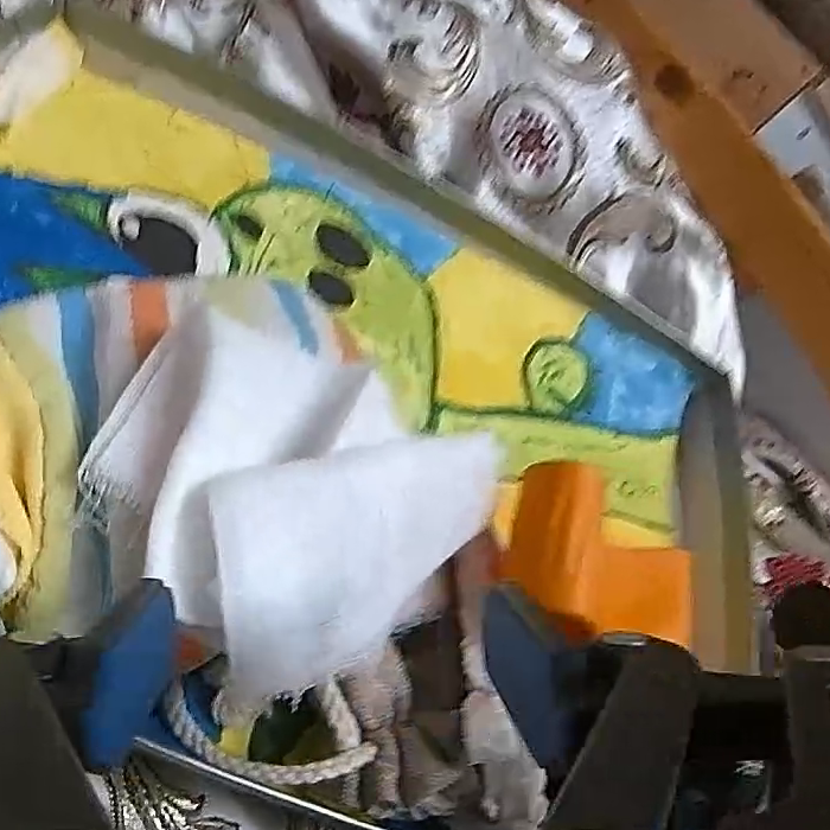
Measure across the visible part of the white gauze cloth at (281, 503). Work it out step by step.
Real size ≈ 9.2 cm
Edges: (135, 376), (407, 612)
Apparent size = √((407 − 135)² + (612 − 376)²) = 360 px
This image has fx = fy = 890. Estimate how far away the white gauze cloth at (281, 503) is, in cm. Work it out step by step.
Distance = focal length × real size / apparent size = 890 × 9.2 / 360 = 22.7 cm
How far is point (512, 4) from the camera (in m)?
0.52
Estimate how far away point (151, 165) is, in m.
0.35
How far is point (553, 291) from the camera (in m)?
0.40
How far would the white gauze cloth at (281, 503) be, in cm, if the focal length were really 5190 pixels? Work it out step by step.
Distance = focal length × real size / apparent size = 5190 × 9.2 / 360 = 132.6 cm
